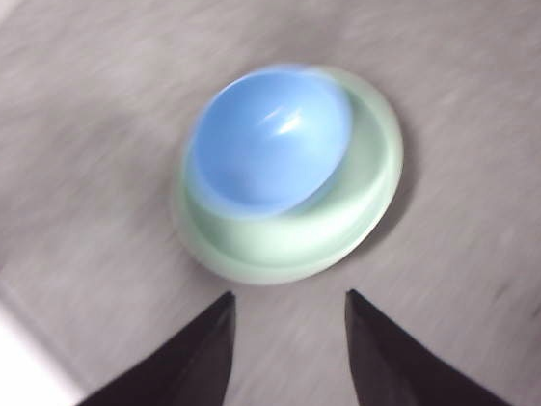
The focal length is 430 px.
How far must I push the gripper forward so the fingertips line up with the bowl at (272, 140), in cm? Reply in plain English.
The gripper's remaining advance to be level with the bowl at (272, 140) is 29.3 centimeters.
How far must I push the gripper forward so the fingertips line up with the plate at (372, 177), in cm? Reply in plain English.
The gripper's remaining advance to be level with the plate at (372, 177) is 23.9 centimeters.
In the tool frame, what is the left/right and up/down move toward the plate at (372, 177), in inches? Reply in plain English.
Aligning the claw with the plate at (372, 177) in the tool frame takes 2.7 inches to the right and 1.6 inches down.
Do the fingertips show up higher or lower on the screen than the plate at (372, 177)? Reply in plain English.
In the picture, the fingertips appear lower than the plate at (372, 177).
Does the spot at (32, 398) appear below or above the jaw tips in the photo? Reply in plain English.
In the photo, the spot at (32, 398) is below the jaw tips.
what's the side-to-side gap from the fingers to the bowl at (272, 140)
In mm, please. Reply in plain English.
Centering the tool tip on the bowl at (272, 140) calls for a sideways translation of 15 millimeters to the left.
